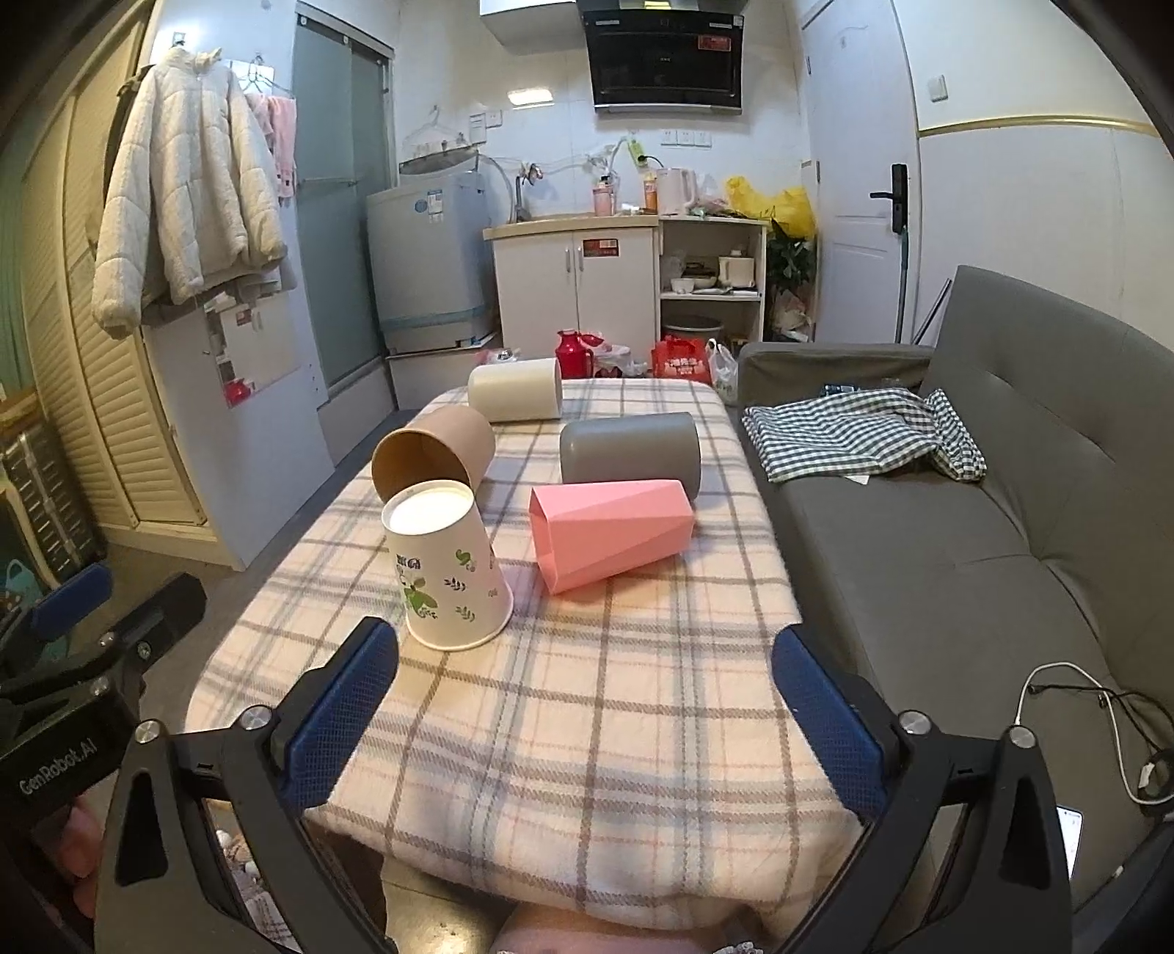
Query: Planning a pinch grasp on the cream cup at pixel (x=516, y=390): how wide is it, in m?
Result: about 0.072 m
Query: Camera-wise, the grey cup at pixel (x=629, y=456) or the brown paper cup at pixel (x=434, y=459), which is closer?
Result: the grey cup
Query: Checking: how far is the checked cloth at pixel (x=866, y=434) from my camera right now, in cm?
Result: about 78.9 cm
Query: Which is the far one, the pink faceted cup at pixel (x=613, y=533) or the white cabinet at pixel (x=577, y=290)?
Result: the white cabinet
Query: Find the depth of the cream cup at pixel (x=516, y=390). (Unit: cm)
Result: about 48.6 cm
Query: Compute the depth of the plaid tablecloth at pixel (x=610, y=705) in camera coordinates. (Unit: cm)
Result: about 21.2 cm
